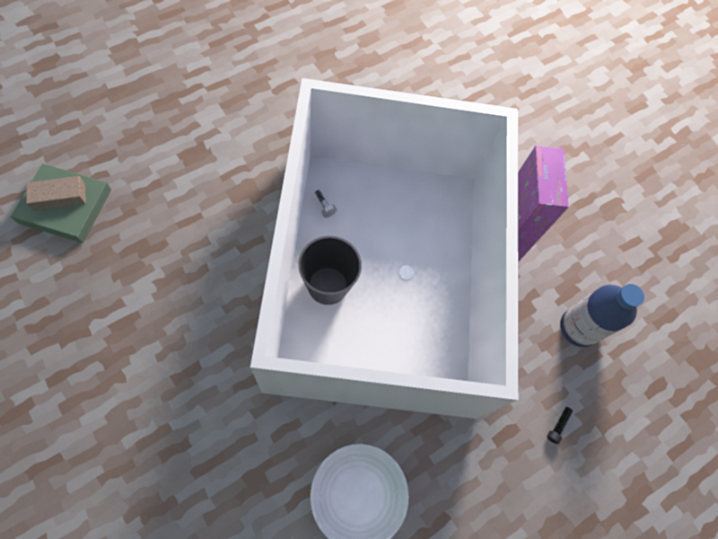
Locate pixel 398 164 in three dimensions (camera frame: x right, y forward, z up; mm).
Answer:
(65, 912, 170)

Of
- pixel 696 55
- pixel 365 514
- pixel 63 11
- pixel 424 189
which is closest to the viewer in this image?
pixel 365 514

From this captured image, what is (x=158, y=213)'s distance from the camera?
2.817ft

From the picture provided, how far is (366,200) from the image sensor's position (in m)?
0.895

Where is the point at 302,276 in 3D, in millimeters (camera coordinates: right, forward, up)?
(-76, 749, -9)

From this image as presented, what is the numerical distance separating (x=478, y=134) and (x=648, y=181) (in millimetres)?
354

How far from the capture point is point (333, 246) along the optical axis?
0.792 metres

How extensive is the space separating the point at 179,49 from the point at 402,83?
39.4cm

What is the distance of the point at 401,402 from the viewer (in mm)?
722

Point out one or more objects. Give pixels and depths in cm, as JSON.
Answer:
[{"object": "cup", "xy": [329, 269], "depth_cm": 84.2}, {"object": "box", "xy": [56, 193], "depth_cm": 80.4}, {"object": "bowl", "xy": [359, 494], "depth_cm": 73.2}]

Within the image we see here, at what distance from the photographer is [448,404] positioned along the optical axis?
70.4cm

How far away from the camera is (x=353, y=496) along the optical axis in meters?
0.730

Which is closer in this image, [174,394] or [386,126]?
[174,394]

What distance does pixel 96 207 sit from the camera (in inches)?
32.91

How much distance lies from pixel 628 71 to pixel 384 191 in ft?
1.782

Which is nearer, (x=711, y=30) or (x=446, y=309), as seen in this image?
(x=446, y=309)

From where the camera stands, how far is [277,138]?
0.927m

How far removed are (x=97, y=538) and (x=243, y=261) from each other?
0.403 m
